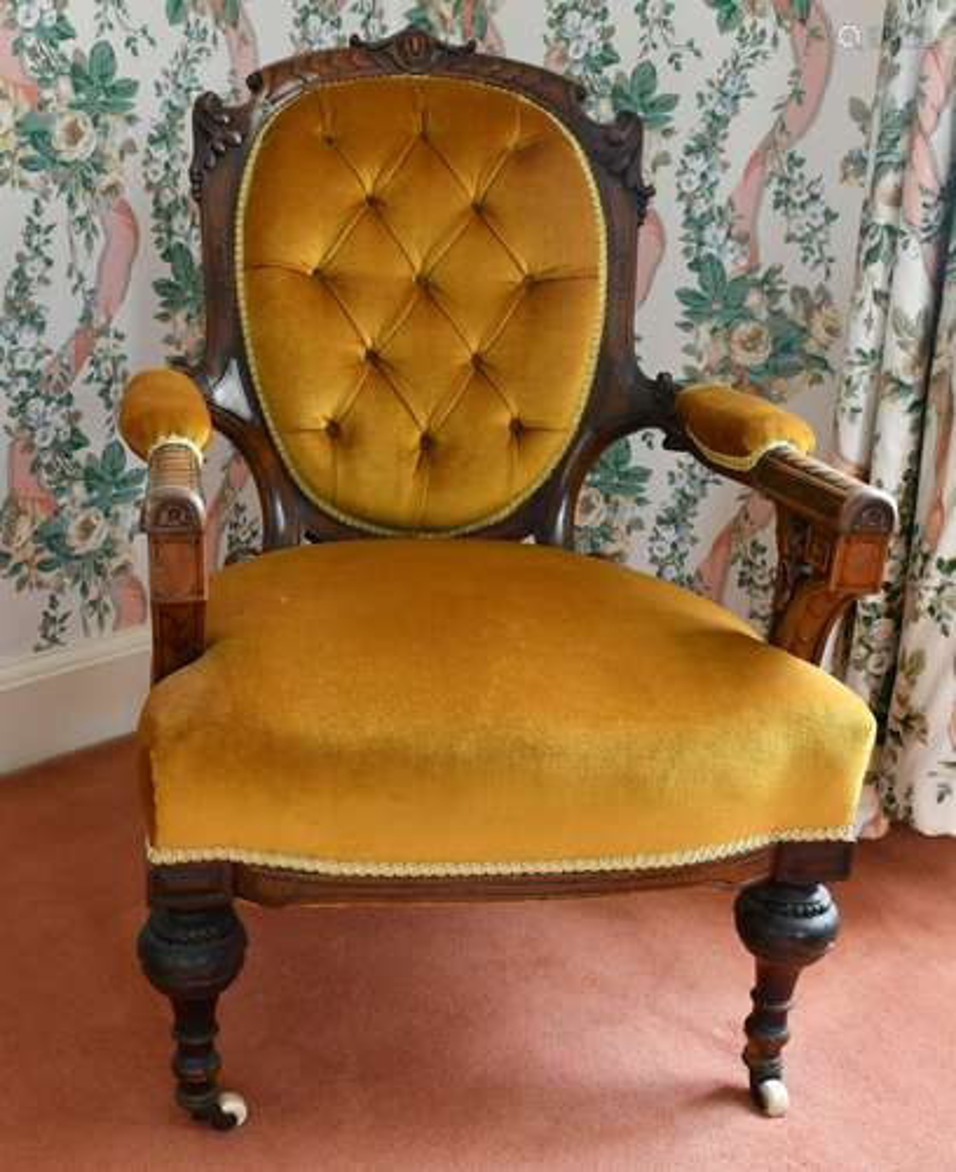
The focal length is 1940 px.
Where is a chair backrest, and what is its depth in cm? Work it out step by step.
Location: (418, 289)
Endpoints: (371, 45), (465, 533)
Span in pixels = √((465 − 371)² + (533 − 45)²) = 497 px
Actual span ≈ 55.2 cm
Depth = focal length × actual span ÷ span in pixels = 1940 × 55.2 ÷ 497 = 215.5 cm
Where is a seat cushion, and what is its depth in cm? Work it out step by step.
Location: (486, 723)
Endpoints: (148, 709), (872, 730)
Span in pixels = √((872 − 148)² + (730 − 709)²) = 724 px
Actual span ≈ 63.1 cm
Depth = focal length × actual span ÷ span in pixels = 1940 × 63.1 ÷ 724 = 169.1 cm
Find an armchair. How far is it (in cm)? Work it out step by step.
Location: (432, 566)
Endpoints: (347, 50), (769, 1109)
Span in pixels = √((769 − 347)² + (1109 − 50)²) = 1140 px
Actual span ≈ 108.3 cm
Depth = focal length × actual span ÷ span in pixels = 1940 × 108.3 ÷ 1140 = 184.3 cm
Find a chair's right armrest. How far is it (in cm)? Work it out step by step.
Location: (172, 507)
Endpoints: (162, 371), (181, 666)
Span in pixels = √((181 − 162)² + (666 − 371)²) = 296 px
Actual span ≈ 26.1 cm
Depth = focal length × actual span ÷ span in pixels = 1940 × 26.1 ÷ 296 = 171.1 cm
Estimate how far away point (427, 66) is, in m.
2.167
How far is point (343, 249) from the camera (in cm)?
213.4
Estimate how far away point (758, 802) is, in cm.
170.8
